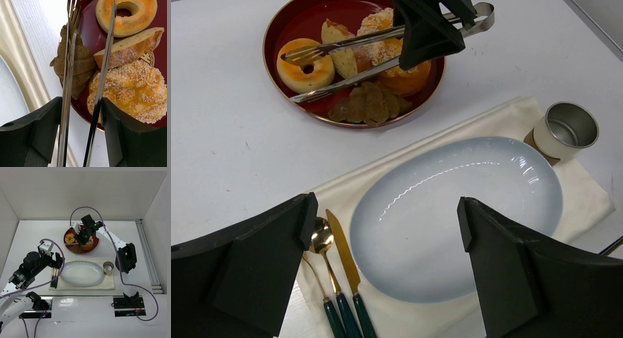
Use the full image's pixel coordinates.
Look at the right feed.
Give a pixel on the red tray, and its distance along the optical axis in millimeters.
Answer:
[299,20], 495 millimeters

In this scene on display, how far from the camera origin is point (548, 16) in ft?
1.968

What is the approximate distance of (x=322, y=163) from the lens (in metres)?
0.405

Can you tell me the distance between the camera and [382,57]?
38.9 centimetres

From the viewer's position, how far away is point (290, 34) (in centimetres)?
48.0

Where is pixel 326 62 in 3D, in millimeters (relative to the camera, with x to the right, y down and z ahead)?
(-107, -166, 422)

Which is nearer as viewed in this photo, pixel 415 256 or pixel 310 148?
pixel 415 256

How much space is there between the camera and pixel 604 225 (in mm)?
436

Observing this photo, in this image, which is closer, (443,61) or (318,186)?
(318,186)

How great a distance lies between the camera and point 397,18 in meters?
0.317

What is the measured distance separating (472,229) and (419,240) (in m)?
0.254

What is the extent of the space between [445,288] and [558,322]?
1.006ft

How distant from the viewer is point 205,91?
1.388 ft

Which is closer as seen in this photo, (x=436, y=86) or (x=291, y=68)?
(x=291, y=68)

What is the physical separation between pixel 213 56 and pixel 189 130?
0.138m

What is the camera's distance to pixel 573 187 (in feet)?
1.437

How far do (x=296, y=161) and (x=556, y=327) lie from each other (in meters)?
0.386

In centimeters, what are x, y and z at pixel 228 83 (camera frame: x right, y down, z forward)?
(-26.6, -13.9, 43.3)
